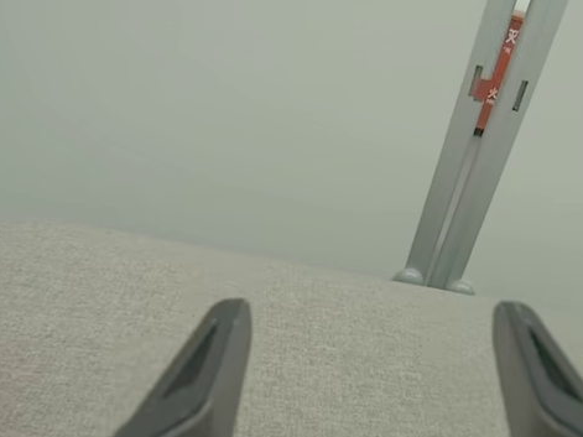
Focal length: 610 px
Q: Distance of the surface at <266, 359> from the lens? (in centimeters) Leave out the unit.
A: 33
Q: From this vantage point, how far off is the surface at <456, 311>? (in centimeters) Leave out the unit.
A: 44
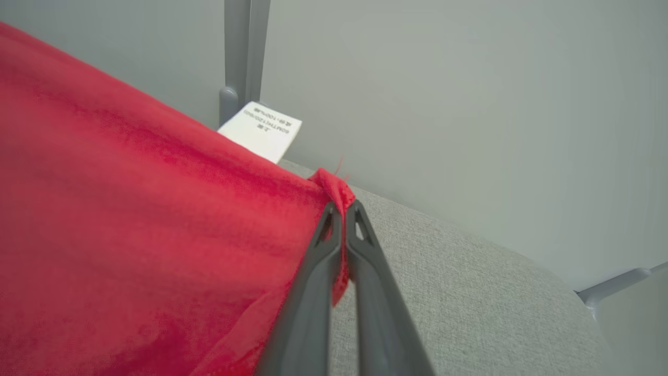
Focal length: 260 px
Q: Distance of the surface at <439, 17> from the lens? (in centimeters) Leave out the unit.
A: 35
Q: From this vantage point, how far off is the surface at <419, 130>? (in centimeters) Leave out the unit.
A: 47
